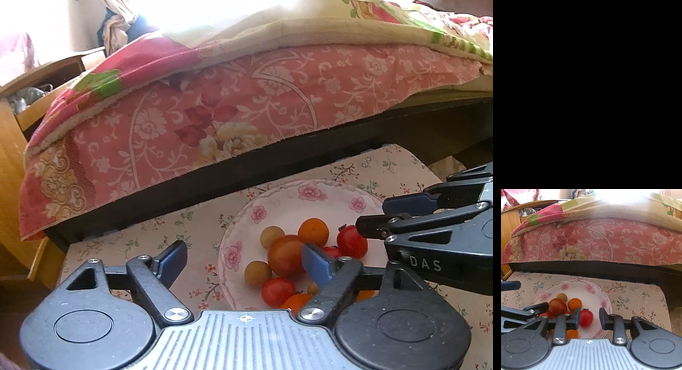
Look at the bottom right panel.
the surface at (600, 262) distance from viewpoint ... 0.281 m
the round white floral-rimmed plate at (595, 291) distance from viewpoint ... 0.243 m
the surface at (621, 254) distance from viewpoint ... 0.255 m
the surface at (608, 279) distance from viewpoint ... 0.300 m
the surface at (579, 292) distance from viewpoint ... 0.259 m
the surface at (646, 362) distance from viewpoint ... 0.033 m
